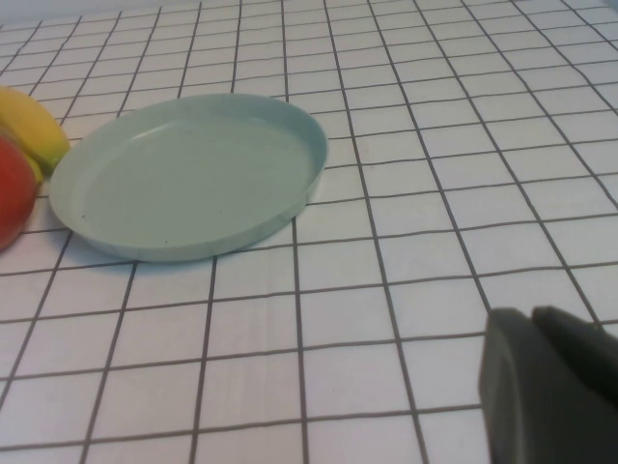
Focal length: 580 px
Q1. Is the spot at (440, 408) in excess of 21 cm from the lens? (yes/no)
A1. yes

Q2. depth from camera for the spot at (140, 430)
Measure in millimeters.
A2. 278 mm

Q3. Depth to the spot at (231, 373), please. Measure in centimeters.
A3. 29.9 cm

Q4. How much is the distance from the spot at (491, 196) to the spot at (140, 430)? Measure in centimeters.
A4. 26.4 cm

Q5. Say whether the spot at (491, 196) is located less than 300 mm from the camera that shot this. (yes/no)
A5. no

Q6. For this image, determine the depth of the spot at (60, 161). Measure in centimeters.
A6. 43.2 cm

